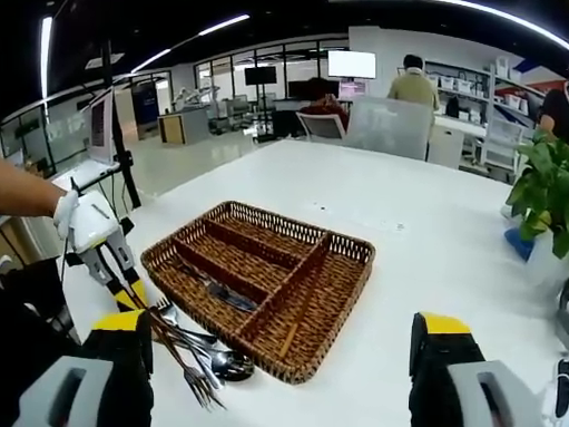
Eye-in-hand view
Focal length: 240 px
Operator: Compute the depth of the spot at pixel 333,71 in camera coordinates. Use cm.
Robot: 262 cm
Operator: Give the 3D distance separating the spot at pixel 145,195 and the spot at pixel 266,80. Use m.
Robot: 2.96 m
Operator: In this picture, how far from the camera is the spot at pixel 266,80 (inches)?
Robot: 153 in
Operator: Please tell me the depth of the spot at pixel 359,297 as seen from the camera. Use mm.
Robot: 343 mm
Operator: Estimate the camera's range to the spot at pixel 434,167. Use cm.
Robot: 94 cm
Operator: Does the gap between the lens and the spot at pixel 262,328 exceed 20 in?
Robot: nope
